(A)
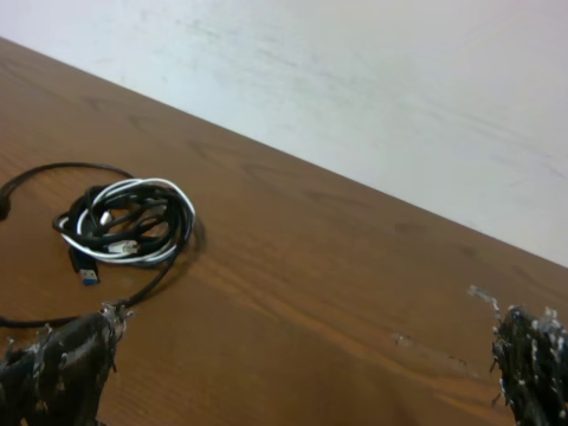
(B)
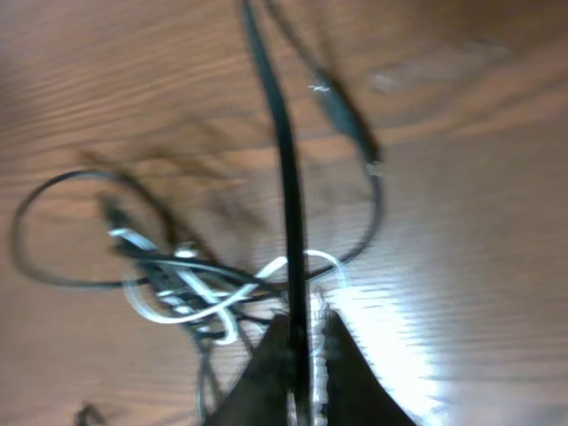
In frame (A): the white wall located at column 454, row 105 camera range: 530 mm
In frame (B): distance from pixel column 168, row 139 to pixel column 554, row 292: 283 mm
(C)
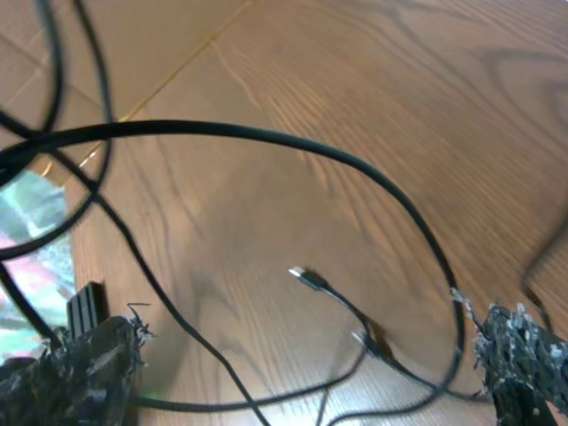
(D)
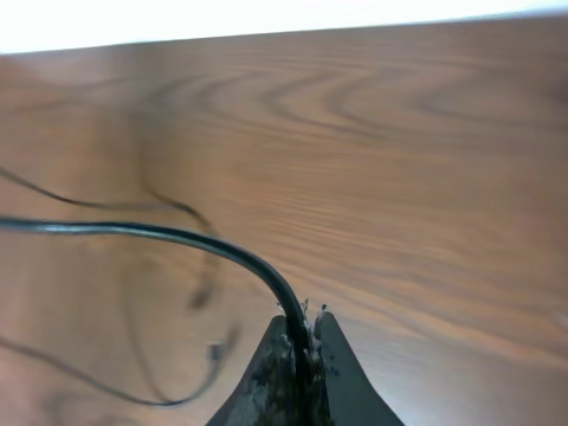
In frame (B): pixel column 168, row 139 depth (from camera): 296 mm
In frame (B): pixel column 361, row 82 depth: 245 mm
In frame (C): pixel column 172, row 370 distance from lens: 495 mm
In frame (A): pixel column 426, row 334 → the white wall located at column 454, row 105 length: 331 mm
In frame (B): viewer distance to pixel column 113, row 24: 296 mm
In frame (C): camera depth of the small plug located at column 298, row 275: 456 mm
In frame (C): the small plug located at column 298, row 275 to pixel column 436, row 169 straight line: 198 mm
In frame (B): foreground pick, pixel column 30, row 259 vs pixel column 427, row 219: pixel column 427, row 219
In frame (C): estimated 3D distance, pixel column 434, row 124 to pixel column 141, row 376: 495 mm
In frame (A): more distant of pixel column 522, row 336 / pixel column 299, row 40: pixel column 299, row 40
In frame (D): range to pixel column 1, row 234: 686 mm
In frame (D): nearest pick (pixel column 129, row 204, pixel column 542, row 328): pixel column 542, row 328
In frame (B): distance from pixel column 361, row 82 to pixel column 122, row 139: 191 mm
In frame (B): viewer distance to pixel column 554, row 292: 228 mm
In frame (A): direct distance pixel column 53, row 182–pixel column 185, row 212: 161 mm
